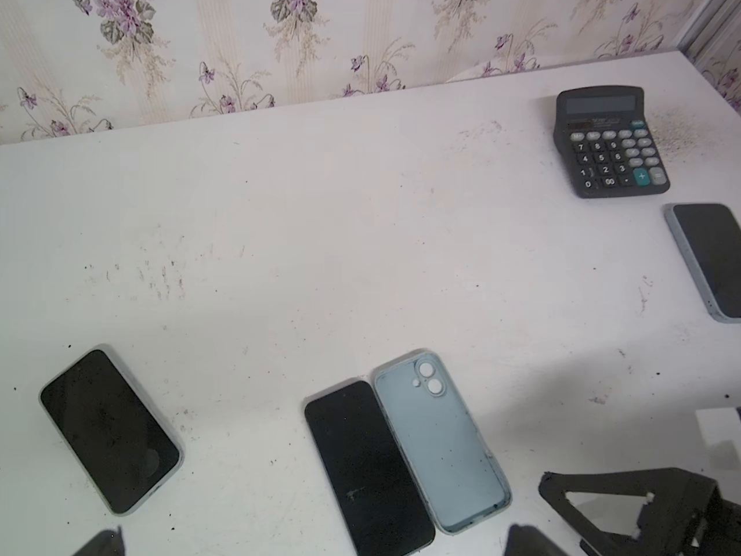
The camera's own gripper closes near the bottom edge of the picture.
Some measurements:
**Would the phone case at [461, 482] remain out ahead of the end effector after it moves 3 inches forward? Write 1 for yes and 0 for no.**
1

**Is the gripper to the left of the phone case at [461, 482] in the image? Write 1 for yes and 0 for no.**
1

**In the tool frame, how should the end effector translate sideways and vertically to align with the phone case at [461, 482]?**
right: 5.4 inches and down: 7.6 inches

